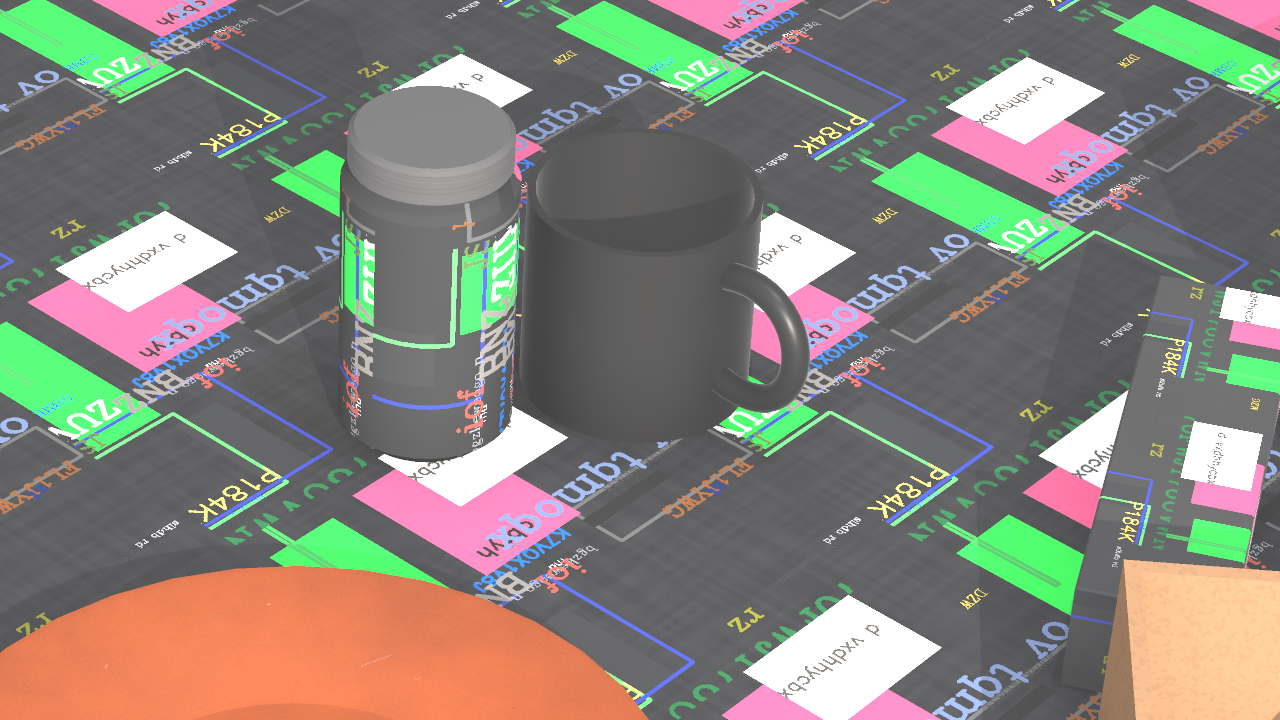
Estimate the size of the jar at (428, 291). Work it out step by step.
True size ≈ 12.9 cm
Edge pixels: (425, 461), (432, 86)
Size in pixels = √((432 - 425)² + (461 - 86)²) = 375 px
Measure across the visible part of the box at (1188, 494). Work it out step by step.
True size ≈ 5.1 cm
Edge pixels: (1106, 473), (1256, 513)
Size in pixels = √((1256 - 1106)² + (513 - 473)²) = 155 px
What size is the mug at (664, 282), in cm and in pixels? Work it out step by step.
True size ≈ 11.2 cm
Edge pixels: (664, 130), (664, 441)
Size in pixels = 441 - 130 = 311 px
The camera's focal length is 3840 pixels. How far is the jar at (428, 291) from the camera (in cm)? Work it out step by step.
Distance = focal length · true size / size in pixels = 3840 · 12.9 / 375 = 132.1 cm
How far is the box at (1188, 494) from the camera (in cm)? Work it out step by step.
Distance = focal length · true size / size in pixels = 3840 · 5.1 / 155 = 126.3 cm
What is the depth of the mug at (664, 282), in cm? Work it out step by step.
Distance = focal length · true size / size in pixels = 3840 · 11.2 / 311 = 138.3 cm
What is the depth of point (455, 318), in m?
1.285
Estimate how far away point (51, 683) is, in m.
1.198
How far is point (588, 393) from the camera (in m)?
1.332
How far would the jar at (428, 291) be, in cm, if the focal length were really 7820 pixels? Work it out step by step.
Distance = focal length · true size / size in pixels = 7820 · 12.9 / 375 = 269.0 cm
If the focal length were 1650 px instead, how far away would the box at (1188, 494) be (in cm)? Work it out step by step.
Distance = focal length · true size / size in pixels = 1650 · 5.1 / 155 = 54.3 cm
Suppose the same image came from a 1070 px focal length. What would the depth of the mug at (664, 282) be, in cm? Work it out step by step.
Distance = focal length · true size / size in pixels = 1070 · 11.2 / 311 = 38.5 cm
